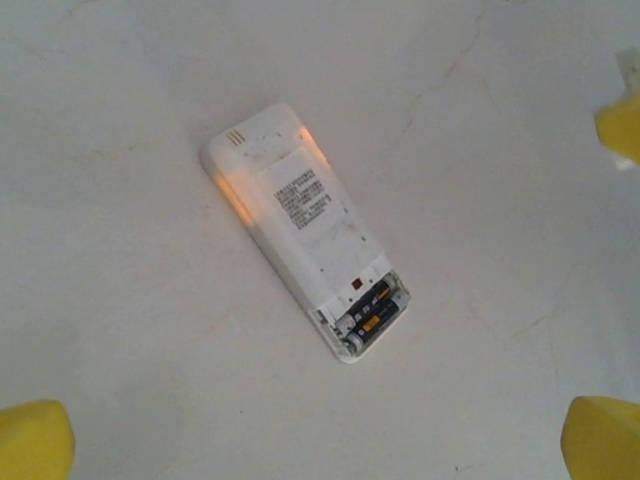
In this image, is the counter seen at (58, 66) over 120 mm away from the camera? (yes/no)
Answer:
yes
In this image, is the point at (124, 98) over 90 mm away from the camera? (yes/no)
Answer:
yes
In this image, is the point at (550, 294) over 800 mm away from the camera? (yes/no)
Answer:
no
In this image, is the point at (125, 171) over 300 mm away from the camera? (yes/no)
Answer:
no
In this image, is the point at (175, 139) over 300 mm away from the camera? (yes/no)
Answer:
no
In this image, is the point at (60, 255) over 90 mm away from the camera? (yes/no)
Answer:
yes
